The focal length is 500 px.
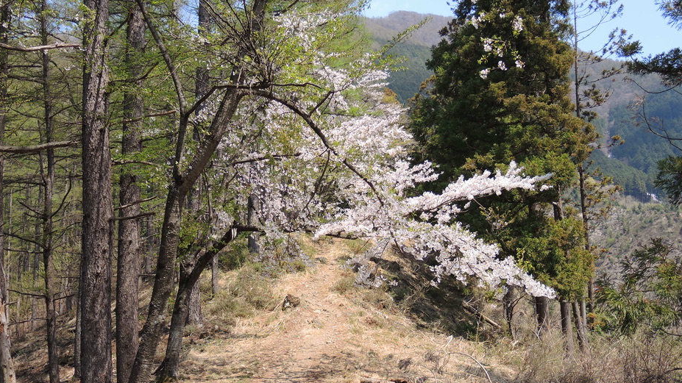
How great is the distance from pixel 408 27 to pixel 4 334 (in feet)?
22.9

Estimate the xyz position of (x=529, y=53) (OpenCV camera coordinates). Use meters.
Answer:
(5.11, -3.75, 13.43)

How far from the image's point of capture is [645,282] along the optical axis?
22.3ft

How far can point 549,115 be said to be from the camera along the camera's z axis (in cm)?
1290

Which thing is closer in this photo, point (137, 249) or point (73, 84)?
point (137, 249)

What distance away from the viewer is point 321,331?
38.4 ft

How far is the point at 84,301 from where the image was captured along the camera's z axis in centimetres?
647

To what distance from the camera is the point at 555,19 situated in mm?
13980

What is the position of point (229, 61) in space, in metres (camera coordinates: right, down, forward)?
(-1.16, -1.36, 5.28)

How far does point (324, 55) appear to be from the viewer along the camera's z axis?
7448 millimetres

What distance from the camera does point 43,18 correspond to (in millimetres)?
8496

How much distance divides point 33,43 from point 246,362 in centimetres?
780

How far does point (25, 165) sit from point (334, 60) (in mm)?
9360

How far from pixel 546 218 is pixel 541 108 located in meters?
2.91

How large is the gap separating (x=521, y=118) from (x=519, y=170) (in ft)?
11.8

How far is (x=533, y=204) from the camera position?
515 inches

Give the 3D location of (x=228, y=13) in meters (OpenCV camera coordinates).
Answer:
(-1.33, -2.10, 5.98)

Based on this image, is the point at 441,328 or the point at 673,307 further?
the point at 441,328

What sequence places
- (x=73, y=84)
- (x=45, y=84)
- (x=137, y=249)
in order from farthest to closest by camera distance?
(x=73, y=84), (x=45, y=84), (x=137, y=249)

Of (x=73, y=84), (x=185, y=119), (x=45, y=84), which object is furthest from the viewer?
(x=73, y=84)

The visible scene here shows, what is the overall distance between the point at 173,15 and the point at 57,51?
6092mm

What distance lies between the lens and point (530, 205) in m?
12.9

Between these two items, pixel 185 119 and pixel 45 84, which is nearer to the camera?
pixel 185 119
